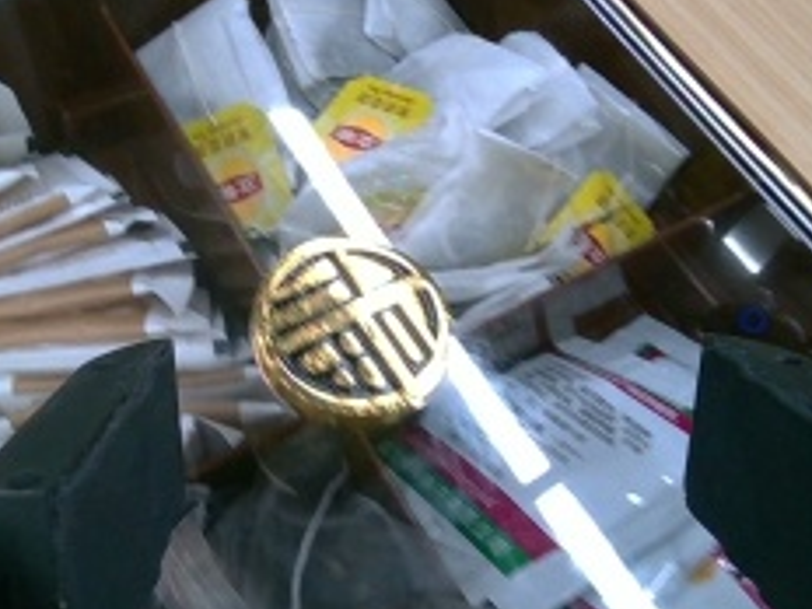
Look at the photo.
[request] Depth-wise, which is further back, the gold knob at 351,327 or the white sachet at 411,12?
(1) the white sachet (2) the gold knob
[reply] (1)
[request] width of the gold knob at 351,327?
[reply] 32 mm
